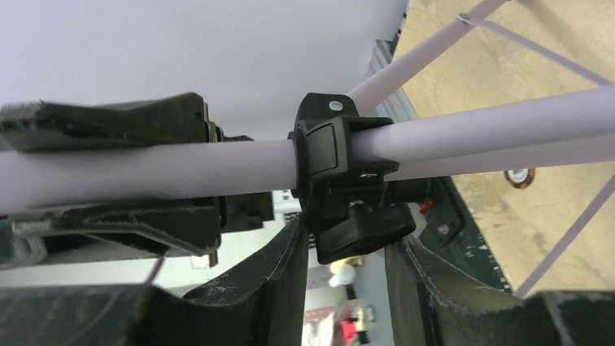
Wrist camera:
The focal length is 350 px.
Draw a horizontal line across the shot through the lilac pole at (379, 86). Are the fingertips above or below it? Below
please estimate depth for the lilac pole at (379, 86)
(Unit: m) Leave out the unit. 0.175
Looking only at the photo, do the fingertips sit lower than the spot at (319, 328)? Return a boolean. False
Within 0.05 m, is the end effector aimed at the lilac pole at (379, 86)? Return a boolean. True
